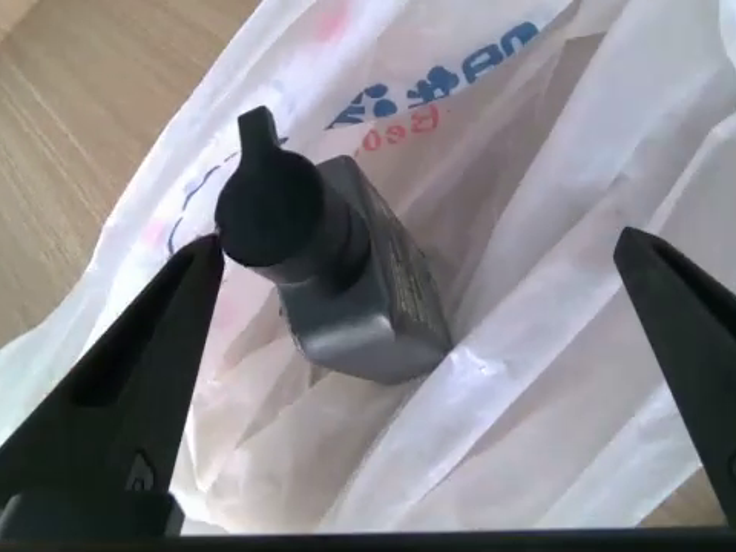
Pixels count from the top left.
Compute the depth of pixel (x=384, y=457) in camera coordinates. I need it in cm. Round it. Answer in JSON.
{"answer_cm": 20}
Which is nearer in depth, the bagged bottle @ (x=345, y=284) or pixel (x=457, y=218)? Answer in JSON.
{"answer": "bagged bottle @ (x=345, y=284)"}
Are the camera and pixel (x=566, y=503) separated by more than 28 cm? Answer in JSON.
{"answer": false}
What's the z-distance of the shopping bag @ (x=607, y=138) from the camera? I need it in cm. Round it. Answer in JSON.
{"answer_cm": 22}
